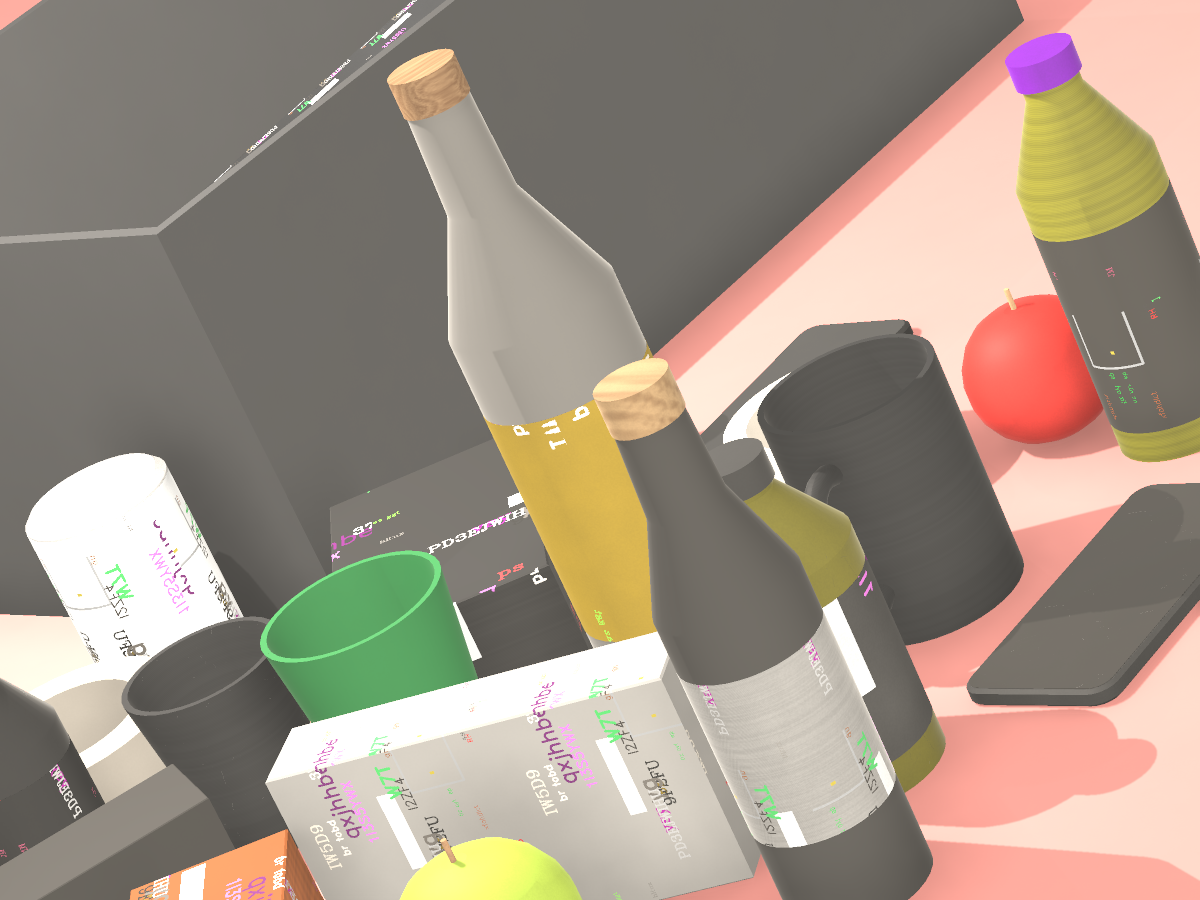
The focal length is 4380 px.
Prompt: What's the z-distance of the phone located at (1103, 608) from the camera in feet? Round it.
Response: 6 ft

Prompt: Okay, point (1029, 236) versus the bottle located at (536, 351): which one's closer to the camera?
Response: the bottle located at (536, 351)

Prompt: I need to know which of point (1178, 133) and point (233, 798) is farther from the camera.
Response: point (1178, 133)

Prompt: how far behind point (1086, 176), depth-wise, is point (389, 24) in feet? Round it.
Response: 2 ft

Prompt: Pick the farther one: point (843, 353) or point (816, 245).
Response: point (816, 245)

